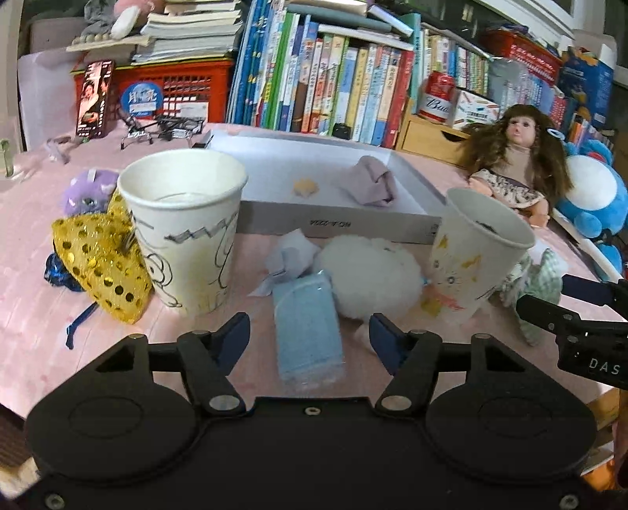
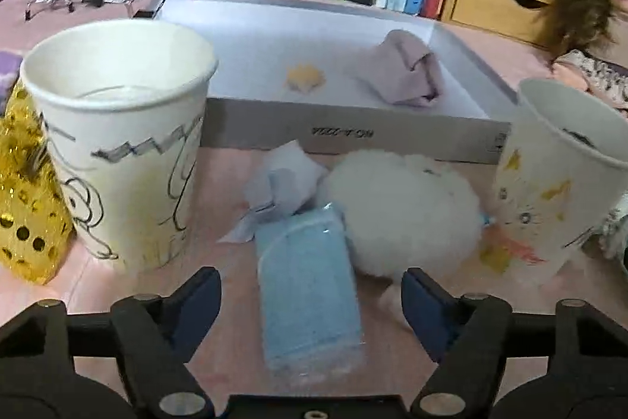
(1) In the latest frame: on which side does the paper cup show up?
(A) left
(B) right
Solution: A
